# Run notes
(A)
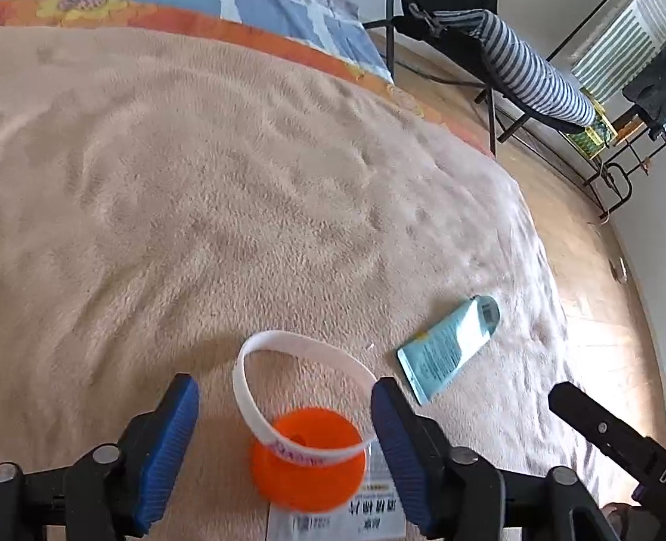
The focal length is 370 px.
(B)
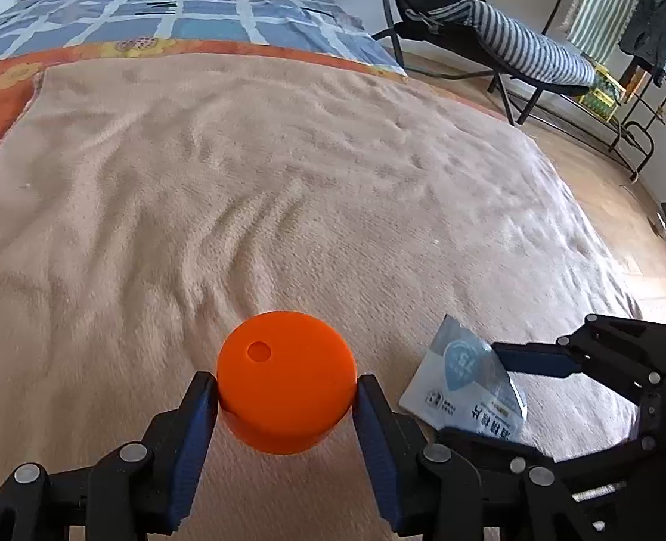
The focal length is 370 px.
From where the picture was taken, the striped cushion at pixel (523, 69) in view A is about 71.7 centimetres away.
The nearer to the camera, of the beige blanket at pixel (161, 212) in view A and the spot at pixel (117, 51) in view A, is the beige blanket at pixel (161, 212) in view A.
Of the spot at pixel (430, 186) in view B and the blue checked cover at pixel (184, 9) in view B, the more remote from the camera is the blue checked cover at pixel (184, 9) in view B.
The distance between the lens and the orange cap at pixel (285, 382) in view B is 10.8 centimetres.
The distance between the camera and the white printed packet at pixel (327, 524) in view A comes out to 14.2 centimetres.
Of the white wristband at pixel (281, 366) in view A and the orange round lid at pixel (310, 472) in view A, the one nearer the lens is the orange round lid.
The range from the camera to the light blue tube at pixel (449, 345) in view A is 22.6 centimetres.
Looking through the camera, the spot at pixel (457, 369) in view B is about 18.7 centimetres away.
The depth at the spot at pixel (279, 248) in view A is 19.8 centimetres.
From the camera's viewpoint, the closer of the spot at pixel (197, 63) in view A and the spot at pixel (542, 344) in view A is the spot at pixel (197, 63) in view A.
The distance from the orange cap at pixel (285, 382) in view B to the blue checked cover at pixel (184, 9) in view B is 76.4 centimetres.
